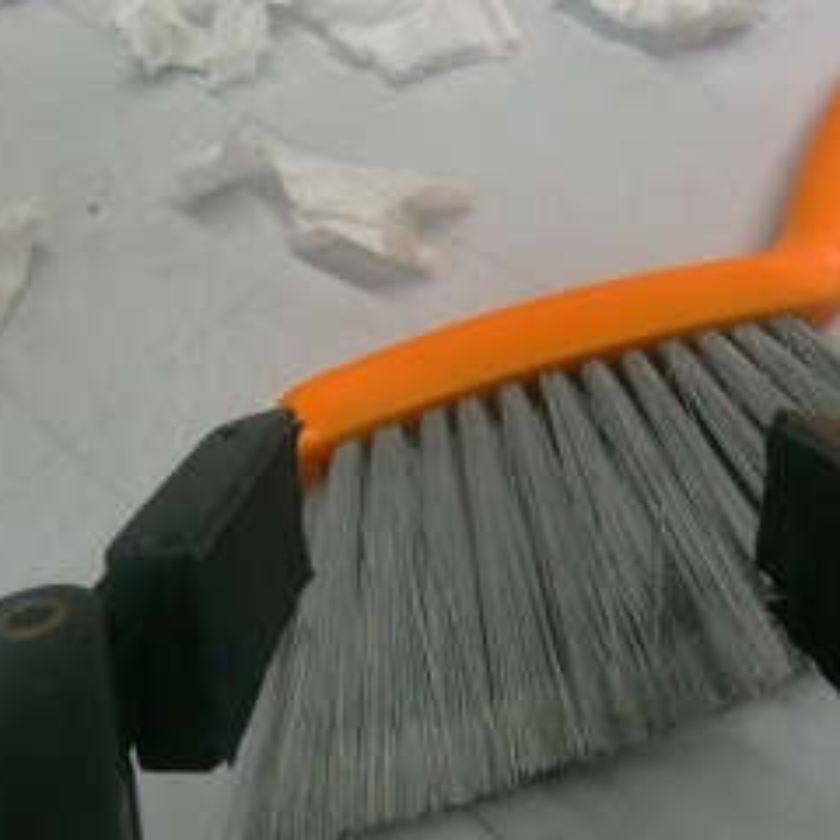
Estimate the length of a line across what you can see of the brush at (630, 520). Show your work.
Real span ≈ 7.7 cm
Edge pixels: (531, 301), (716, 708)
Span in pixels = sqrt((716 - 531)^2 + (708 - 301)^2) = 447 px
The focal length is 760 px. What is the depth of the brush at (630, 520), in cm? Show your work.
Depth = focal length * real span / span in pixels = 760 * 7.7 / 447 = 13.1 cm
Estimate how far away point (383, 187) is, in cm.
17.4
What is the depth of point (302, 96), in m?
0.20
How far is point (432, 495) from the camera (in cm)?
13.0
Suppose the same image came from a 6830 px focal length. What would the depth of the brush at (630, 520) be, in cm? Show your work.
Depth = focal length * real span / span in pixels = 6830 * 7.7 / 447 = 117.7 cm
